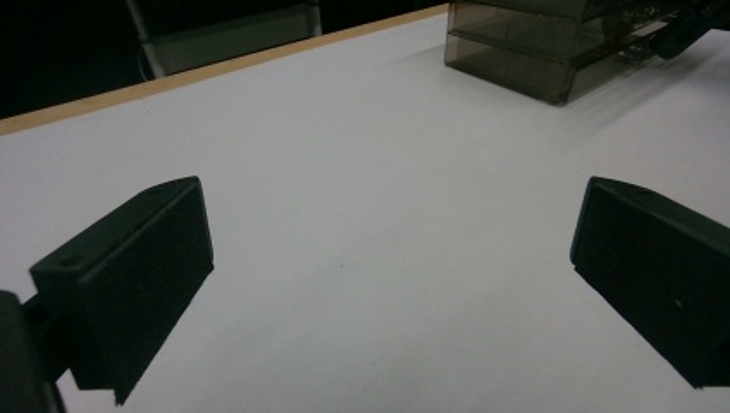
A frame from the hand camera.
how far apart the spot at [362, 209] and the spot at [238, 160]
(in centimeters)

12 centimeters.

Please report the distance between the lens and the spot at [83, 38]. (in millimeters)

1291 millimeters.

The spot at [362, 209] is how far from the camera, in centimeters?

24 centimeters.

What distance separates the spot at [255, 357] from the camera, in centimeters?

16 centimeters.

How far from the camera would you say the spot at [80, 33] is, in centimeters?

128 centimeters.

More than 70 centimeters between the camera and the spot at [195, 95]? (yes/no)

No.

